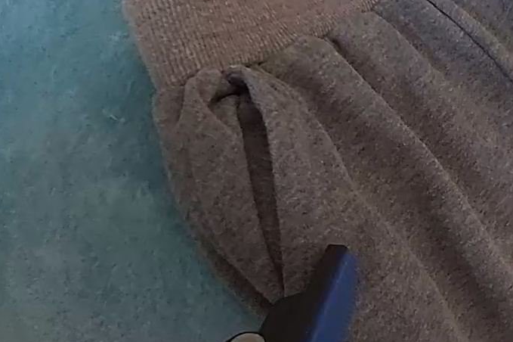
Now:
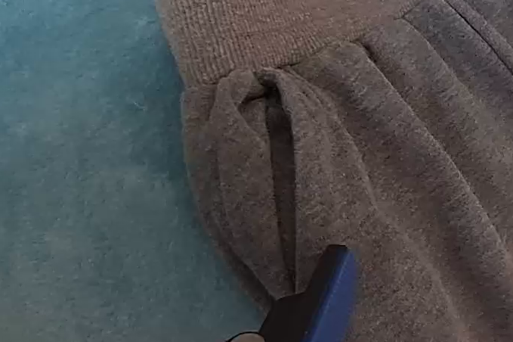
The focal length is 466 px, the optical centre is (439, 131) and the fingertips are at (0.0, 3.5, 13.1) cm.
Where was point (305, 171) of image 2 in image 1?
[282, 160]
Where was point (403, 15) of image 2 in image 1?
[372, 7]
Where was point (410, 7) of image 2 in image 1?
out of view
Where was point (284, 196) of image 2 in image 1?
[263, 188]
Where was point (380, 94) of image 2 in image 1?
[349, 86]
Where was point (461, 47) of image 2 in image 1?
[433, 33]
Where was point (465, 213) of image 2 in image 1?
[444, 202]
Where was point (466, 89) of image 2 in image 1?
[442, 76]
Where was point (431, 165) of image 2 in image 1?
[406, 154]
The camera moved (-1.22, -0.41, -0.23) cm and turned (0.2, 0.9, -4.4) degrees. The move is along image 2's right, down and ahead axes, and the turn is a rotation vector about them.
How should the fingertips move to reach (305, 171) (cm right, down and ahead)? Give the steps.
Match in image 1: (282, 160)
Lens distortion: too large to triangulate
Estimated depth ≈ 13.6 cm
Right of the camera = (x − centre x) × depth ÷ focal length = (305 − 439) × 13.6 ÷ 466 = -3.9 cm
Down from the camera = (y − centre y) × depth ÷ focal length = (171 − 131) × 13.6 ÷ 466 = 1.2 cm
From the fingertips = (right, down, depth) − fingertips = (-3.9, 1.2, 13.6) − (0.0, 3.5, 13.1) = (-3.9, -2.3, 0.5) cm
Would closing now pinch that exact spot? no
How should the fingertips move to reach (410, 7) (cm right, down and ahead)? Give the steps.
Match in image 1: out of view, so can't triangulate
Estimated depth ≈ 19.3 cm
Right of the camera ≈ -1.2 cm
Down from the camera ≈ -5.3 cm
From the fingertips = (right, down, depth) − fingertips = (-1.2, -5.3, 19.3) − (0.0, 3.5, 13.1) = (-1.2, -8.8, 6.2) cm
Would closing now pinch that exact spot? no
